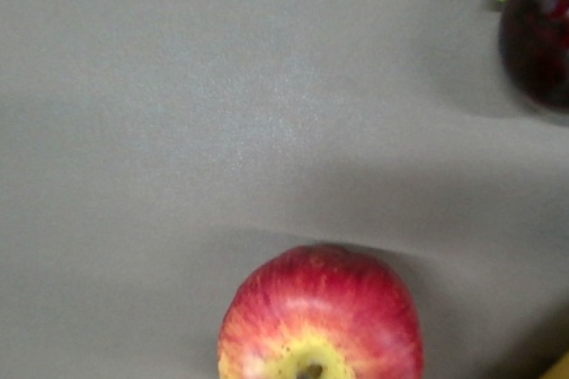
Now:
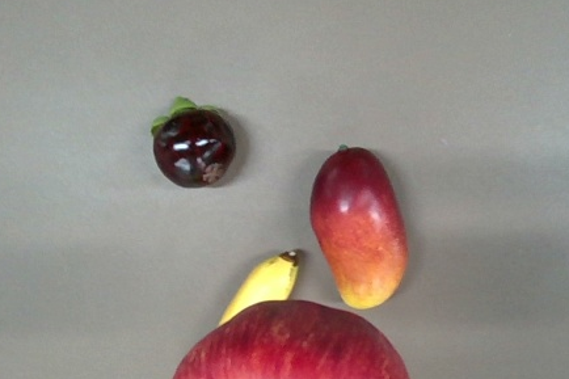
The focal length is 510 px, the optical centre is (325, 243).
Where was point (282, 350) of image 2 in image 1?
moved
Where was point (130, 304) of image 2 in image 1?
hidden
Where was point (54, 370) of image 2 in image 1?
out of view
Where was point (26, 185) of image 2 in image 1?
[187, 63]
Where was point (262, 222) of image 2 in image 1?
out of view
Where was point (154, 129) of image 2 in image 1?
out of view
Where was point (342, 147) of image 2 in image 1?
out of view
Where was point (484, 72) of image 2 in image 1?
out of view
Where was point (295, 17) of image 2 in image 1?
out of view
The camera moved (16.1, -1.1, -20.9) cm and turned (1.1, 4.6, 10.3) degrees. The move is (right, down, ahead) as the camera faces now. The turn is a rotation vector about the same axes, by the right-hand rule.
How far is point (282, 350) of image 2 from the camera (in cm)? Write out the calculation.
Match in image 1: it moved, so can't triangulate
Depth ≈ 12.7 cm
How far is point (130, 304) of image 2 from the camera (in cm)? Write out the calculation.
Match in image 1: hidden, so can't triangulate
Depth ≈ 43.6 cm
